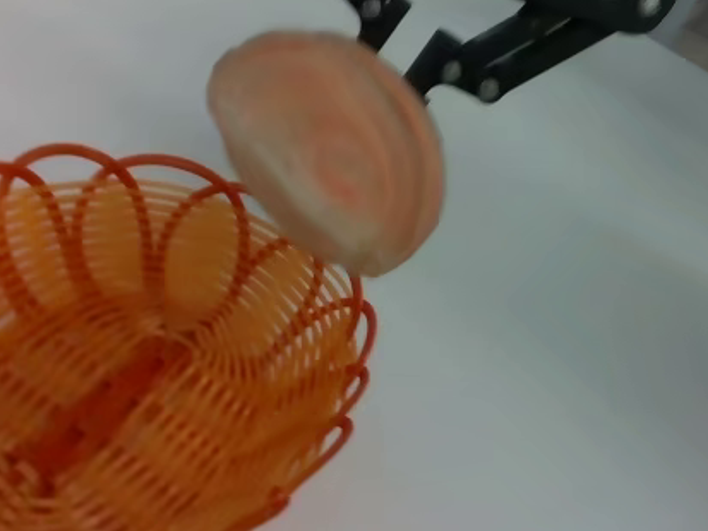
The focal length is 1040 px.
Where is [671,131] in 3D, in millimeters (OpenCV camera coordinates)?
(205, -87, 676)

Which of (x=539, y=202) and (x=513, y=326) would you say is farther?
(x=539, y=202)

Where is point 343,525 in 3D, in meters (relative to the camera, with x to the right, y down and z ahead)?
(-0.003, 0.079, 0.316)

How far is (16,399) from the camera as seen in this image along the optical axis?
29.1cm

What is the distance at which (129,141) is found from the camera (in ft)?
1.41

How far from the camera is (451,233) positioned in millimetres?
472

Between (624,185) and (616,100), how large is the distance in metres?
0.12

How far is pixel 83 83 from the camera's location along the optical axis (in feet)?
1.48

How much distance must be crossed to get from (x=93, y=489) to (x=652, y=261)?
0.34 metres

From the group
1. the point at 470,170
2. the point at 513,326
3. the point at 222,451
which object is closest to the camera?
the point at 222,451

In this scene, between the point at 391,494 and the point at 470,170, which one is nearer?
the point at 391,494

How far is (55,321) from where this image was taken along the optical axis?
0.32 meters

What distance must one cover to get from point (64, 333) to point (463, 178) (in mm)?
255

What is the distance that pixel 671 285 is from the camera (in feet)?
1.69

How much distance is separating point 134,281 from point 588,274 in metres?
0.24

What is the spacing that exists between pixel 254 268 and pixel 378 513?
92 mm

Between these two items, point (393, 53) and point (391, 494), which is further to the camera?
point (393, 53)

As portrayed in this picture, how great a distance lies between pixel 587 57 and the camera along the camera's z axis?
2.365 ft

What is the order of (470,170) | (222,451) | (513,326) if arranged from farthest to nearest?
1. (470,170)
2. (513,326)
3. (222,451)

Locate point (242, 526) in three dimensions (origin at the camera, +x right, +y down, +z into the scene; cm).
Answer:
(-2.6, 6.2, 24.7)

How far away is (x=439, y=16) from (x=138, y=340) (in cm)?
41.0

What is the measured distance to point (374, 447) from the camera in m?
0.35

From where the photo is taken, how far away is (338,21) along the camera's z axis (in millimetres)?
606
